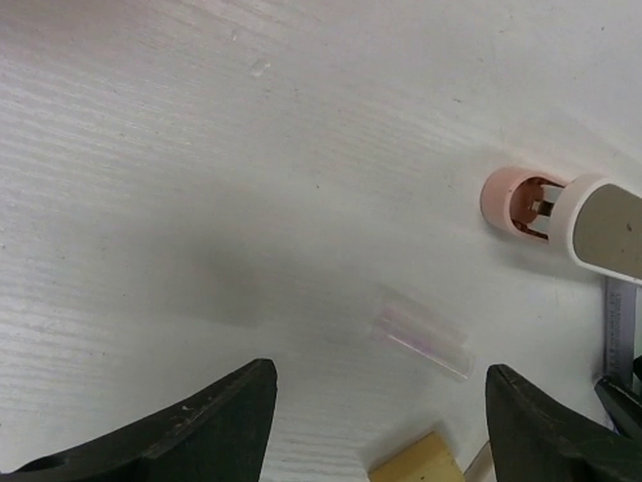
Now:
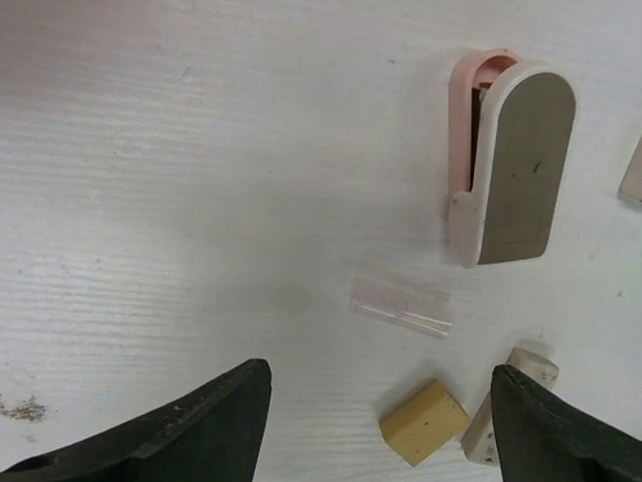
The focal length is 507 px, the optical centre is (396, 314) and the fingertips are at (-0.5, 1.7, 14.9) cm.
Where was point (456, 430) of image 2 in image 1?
out of view
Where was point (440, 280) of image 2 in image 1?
[463, 321]
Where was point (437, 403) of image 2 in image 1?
[436, 457]
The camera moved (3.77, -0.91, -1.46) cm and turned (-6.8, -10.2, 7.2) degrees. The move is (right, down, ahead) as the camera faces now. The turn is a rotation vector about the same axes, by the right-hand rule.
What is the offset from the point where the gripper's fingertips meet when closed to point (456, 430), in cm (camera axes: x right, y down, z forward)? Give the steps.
Same point in image 1: out of view, so can't triangulate
Depth ≈ 21.0 cm
Right of the camera = (x - centre x) * depth / focal length = (456 - 396) * 21.0 / 507 = 2.5 cm
Down from the camera = (y - centre y) * depth / focal length = (430 - 314) * 21.0 / 507 = 4.8 cm
Offset = (right, down, depth) - fingertips = (2.5, 4.8, 21.0) - (-0.5, 1.7, 14.9) = (3.0, 3.1, 6.1) cm
Between the fingers? no
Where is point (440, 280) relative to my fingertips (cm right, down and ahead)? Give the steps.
Same point in image 1: (463, 321)
Lens distortion: small
Without the rotation = (463, 321) rotated by (6.8, 10.2, -7.2) degrees = (555, 245)
Shift in x = 555 - 440 = 115 px
Pixels from centre = 555 - 396 = 159 px
Depth = (focal length * move right - pixels from centre * move ahead) / shift = (507 * 3.77 - 159 * (-1.46)) / 115 = (1911.39 - (-232.14)) / 115 = 2143.53 / 115 = 18.6 cm
Right of the camera = (x - centre x) * depth / focal length = (440 - 396) * 18.6 / 507 = 1.6 cm
Down from the camera = (y - centre y) * depth / focal length = (280 - 314) * 18.6 / 507 = -1.2 cm
Offset = (right, down, depth) - fingertips = (1.6, -1.2, 18.6) - (-0.5, 1.7, 14.9) = (2.1, -2.9, 3.7) cm
Between the fingers? no
